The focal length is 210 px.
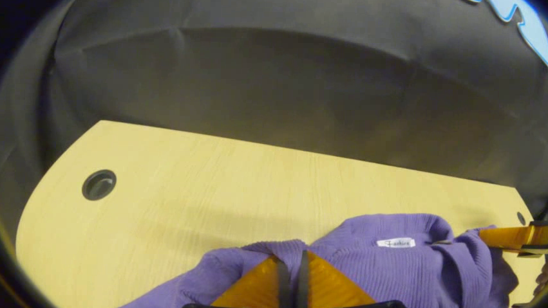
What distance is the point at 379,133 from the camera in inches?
11.02

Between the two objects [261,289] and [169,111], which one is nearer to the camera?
[261,289]

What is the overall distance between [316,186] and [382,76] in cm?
18.8

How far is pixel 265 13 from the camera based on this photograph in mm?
205

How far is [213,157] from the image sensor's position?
0.885ft

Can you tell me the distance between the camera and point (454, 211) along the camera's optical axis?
225 millimetres

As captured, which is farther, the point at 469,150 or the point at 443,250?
the point at 469,150

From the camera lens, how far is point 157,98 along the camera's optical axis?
30.5 cm

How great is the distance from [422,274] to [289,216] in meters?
0.155

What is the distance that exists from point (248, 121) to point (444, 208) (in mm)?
348

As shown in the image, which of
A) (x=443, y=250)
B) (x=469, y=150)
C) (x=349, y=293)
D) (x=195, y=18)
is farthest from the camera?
(x=469, y=150)

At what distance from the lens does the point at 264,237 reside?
0.593ft

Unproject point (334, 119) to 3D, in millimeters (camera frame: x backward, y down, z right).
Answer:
(-280, -57, 85)

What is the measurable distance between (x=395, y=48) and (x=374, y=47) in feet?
0.097

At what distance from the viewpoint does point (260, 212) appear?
0.676 ft

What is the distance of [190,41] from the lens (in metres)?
0.240

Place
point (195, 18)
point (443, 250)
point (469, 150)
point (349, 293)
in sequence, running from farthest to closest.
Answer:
point (469, 150) → point (195, 18) → point (443, 250) → point (349, 293)

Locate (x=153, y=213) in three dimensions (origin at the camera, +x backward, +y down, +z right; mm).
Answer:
(-183, 69, -129)

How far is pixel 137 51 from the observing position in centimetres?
24.6

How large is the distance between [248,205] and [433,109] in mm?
300

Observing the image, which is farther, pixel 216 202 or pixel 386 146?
pixel 386 146

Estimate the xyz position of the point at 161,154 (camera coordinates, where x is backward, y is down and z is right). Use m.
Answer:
(-0.261, -0.001, -0.160)

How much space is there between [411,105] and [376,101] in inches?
2.26
